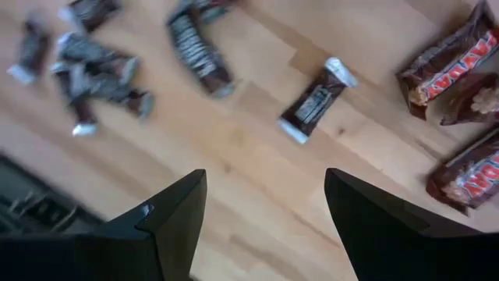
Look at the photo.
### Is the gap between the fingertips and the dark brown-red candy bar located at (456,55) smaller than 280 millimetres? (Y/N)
Y

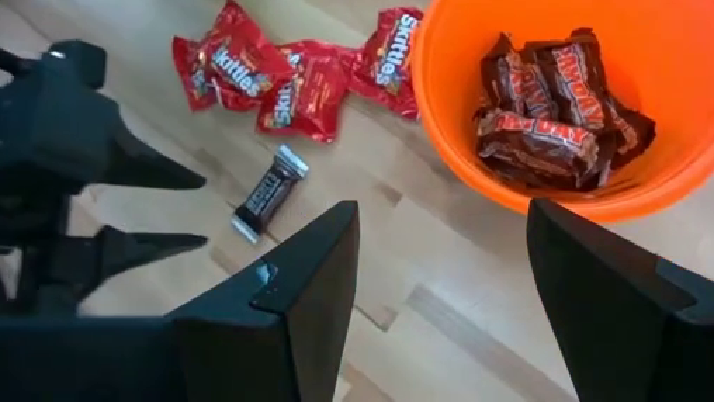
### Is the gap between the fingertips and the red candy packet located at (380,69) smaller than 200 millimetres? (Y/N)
N

